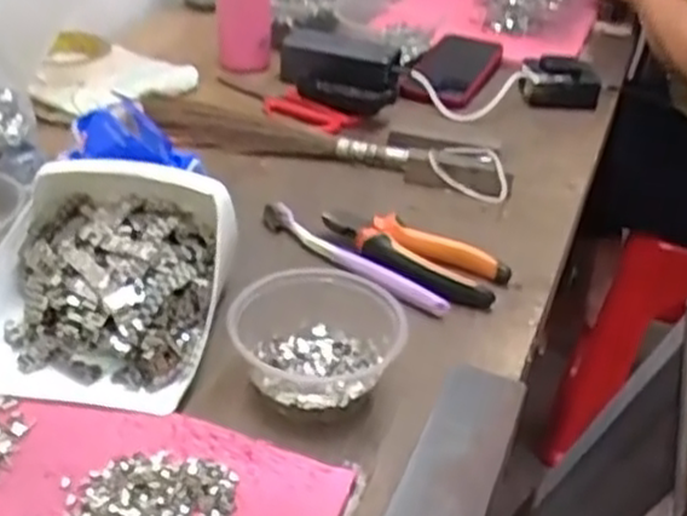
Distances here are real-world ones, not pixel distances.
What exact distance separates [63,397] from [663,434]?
61.8 centimetres

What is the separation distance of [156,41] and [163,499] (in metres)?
0.752

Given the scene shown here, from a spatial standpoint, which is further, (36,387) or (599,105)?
(599,105)

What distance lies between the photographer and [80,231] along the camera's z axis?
1.782 feet

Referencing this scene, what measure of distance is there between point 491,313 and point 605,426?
348mm

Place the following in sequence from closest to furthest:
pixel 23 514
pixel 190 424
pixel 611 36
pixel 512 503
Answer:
pixel 23 514 < pixel 190 424 < pixel 611 36 < pixel 512 503

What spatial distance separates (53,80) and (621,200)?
816mm

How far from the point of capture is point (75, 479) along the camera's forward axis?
0.434 m

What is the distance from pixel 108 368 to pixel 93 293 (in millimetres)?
48

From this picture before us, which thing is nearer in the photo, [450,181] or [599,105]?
[450,181]

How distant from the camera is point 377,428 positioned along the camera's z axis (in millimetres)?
501

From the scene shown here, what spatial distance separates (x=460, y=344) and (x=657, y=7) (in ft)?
3.112

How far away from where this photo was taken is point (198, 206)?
579 millimetres

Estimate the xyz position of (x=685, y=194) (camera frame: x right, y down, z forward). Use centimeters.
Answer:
(48.8, -9.1, 119.2)

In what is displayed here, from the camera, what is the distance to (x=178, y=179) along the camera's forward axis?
55.8 cm

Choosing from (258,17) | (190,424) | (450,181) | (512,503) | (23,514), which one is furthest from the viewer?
(512,503)

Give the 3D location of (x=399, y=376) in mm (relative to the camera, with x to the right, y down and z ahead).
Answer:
(37, 78, 544)

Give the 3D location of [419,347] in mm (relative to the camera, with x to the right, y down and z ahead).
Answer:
(52, 61, 569)

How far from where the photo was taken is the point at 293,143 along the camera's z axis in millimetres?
788

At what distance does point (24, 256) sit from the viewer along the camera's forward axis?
0.545 m

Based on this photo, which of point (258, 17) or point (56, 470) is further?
point (258, 17)

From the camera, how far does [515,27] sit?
1.152 meters

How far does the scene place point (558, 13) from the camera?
1186mm
